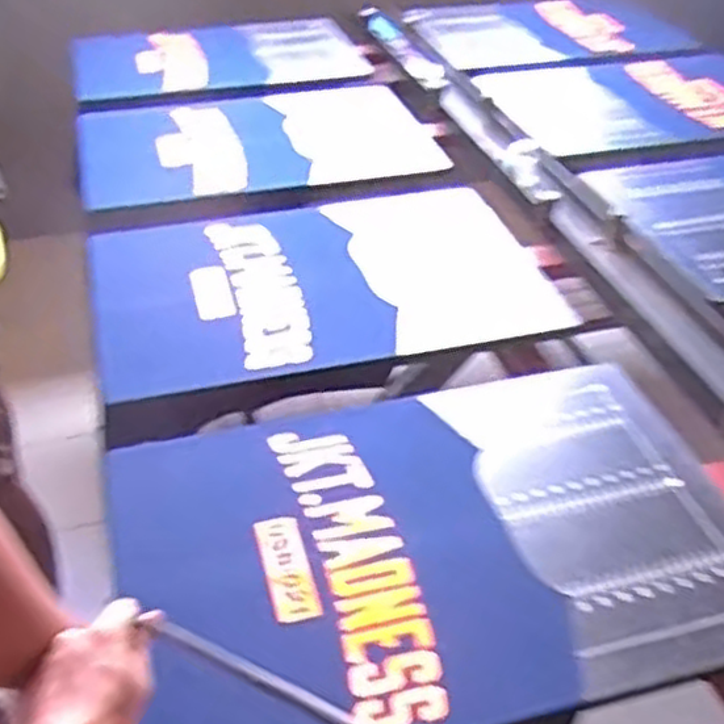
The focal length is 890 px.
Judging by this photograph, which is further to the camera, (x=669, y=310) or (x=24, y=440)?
(x=24, y=440)

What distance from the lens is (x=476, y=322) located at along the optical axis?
1201mm

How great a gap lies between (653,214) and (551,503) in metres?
0.692

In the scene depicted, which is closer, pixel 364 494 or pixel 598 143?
pixel 364 494

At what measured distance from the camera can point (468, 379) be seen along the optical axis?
3.625ft

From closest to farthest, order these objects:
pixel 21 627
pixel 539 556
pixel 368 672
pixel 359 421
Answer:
pixel 21 627, pixel 368 672, pixel 539 556, pixel 359 421

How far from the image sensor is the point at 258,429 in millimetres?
1019

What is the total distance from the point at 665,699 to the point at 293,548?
1.150 feet

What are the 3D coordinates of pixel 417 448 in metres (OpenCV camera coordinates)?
(0.061, 0.096, 0.993)

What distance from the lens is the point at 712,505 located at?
3.013 feet

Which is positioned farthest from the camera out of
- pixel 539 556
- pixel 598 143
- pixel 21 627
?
pixel 598 143

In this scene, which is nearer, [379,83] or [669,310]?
[669,310]

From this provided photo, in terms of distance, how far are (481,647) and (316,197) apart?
0.898m

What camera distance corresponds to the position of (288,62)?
1948mm

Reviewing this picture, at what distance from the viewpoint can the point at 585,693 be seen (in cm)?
75.0

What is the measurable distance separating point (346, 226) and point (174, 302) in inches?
12.44

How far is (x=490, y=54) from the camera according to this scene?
219.0 cm

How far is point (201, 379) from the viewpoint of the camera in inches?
43.54

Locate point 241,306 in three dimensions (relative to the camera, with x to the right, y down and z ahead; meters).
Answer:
(-0.163, -0.074, 1.200)

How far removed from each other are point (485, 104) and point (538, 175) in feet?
0.983

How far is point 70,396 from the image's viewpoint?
247.2 centimetres

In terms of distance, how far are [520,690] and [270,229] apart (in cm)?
84.0

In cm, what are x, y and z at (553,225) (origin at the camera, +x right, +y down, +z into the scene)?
(30.1, -21.5, 140.4)
